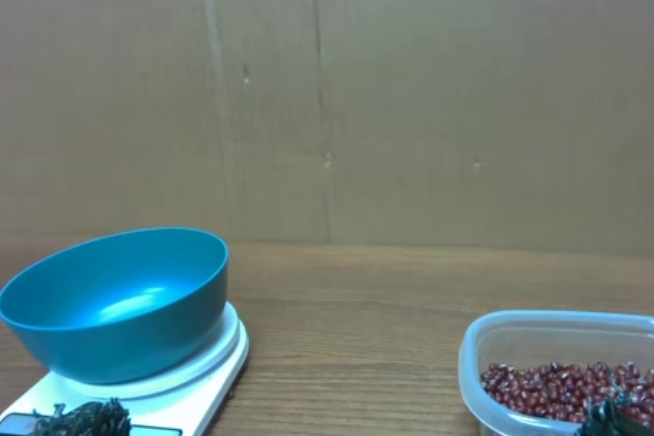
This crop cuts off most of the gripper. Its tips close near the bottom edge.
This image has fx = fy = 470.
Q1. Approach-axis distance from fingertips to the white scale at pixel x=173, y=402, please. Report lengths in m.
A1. 0.194 meters

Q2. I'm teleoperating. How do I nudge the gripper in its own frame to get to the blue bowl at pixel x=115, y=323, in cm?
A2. 15.5 centimeters to the left, 9.1 centimeters down, 18.1 centimeters forward

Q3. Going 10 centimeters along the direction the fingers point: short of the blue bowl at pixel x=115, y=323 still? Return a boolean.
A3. true

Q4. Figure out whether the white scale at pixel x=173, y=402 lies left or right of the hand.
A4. left

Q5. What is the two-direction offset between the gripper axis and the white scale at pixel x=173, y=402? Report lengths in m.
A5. 0.135 meters to the left, 0.168 meters down

